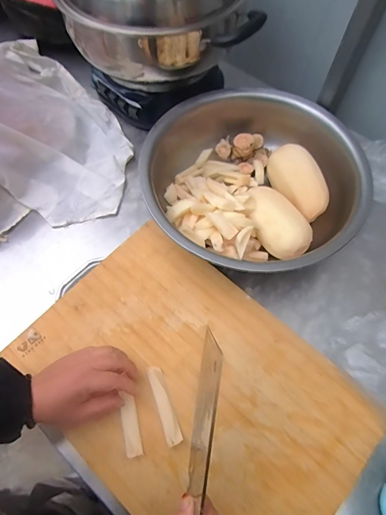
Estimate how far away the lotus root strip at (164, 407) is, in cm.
47.5
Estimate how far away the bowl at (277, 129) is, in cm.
59.8
